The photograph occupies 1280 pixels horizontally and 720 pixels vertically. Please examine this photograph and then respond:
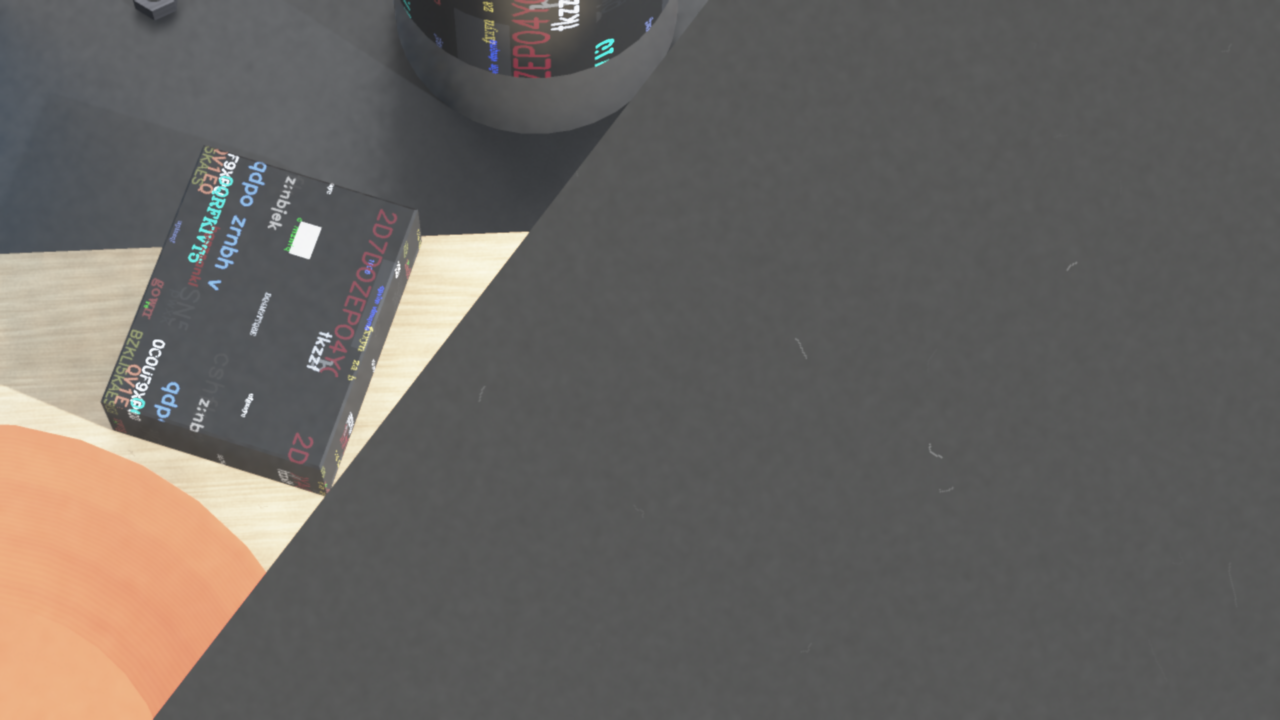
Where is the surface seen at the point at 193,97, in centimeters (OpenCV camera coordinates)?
(-13.7, -8.1, 93.3)

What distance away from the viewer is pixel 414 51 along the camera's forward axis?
92.1cm

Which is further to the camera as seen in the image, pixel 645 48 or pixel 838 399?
pixel 645 48

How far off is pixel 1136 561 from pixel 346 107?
59.8cm

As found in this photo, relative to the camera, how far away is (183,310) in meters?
0.880

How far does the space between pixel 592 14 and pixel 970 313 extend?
501 mm

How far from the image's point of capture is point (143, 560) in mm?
867

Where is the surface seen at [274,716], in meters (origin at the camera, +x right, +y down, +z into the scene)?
(-0.043, 0.042, 0.354)

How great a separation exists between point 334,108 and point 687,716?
59.8cm

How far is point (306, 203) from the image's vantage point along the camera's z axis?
0.892m

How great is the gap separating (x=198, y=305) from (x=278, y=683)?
535 millimetres

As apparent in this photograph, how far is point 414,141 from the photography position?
93.0cm

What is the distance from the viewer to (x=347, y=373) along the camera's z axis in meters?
0.874

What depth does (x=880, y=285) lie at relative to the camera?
1.228 ft

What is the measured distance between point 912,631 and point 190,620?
0.530 meters

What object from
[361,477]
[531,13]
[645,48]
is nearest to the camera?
[361,477]

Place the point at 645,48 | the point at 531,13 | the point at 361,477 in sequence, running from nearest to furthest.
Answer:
the point at 361,477 → the point at 531,13 → the point at 645,48

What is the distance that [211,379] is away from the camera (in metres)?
0.873

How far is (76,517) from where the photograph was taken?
0.870 m

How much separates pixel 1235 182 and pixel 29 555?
558mm

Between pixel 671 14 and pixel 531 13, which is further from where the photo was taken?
pixel 671 14

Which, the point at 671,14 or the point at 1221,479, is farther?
the point at 671,14

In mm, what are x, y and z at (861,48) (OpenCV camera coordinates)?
(28, -39, 385)
